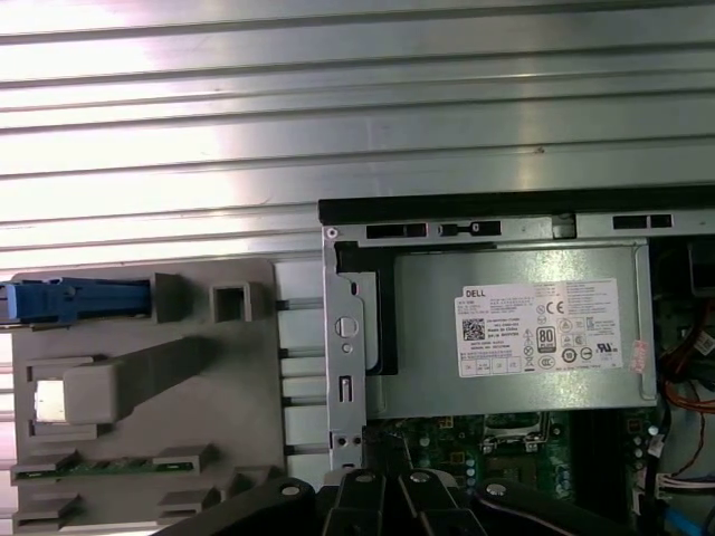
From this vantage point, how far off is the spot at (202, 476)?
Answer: 0.351 meters
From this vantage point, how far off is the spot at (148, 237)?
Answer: 0.367 meters
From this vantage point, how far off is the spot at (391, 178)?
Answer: 0.367 meters
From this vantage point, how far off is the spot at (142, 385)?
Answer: 0.255 meters
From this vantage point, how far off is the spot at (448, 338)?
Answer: 0.206 meters
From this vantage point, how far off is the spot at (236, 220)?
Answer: 0.366 meters
